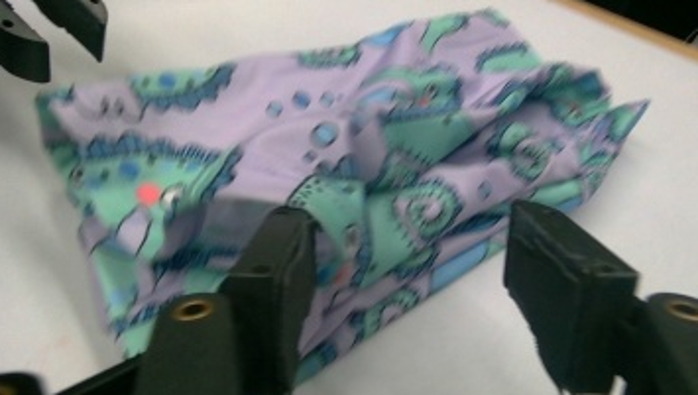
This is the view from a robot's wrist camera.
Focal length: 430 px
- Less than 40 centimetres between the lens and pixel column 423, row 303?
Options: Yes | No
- Yes
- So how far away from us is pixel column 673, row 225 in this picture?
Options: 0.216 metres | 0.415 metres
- 0.216 metres
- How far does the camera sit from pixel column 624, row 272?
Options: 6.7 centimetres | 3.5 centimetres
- 6.7 centimetres
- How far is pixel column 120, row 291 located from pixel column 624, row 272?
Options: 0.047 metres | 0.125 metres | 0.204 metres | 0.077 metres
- 0.125 metres
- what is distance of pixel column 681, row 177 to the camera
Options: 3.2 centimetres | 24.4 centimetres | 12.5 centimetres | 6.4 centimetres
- 24.4 centimetres
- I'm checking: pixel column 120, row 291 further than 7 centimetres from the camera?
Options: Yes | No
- Yes
